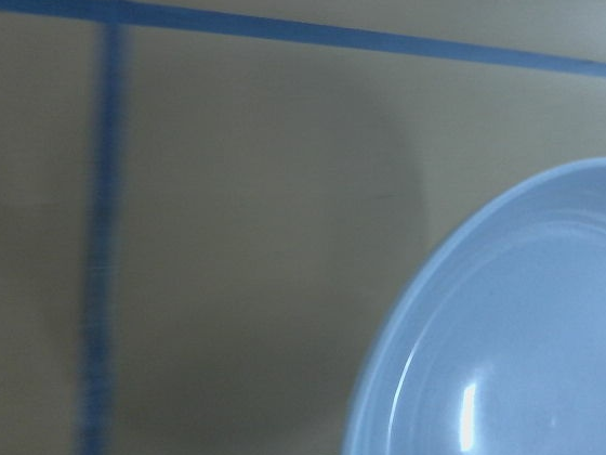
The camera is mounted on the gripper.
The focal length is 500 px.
* **relative depth the point at (490, 112) wrt the point at (232, 131):** 6 cm
* **the point at (600, 275) distance from viewpoint:** 20 cm
* **depth of the point at (543, 392):** 19 cm
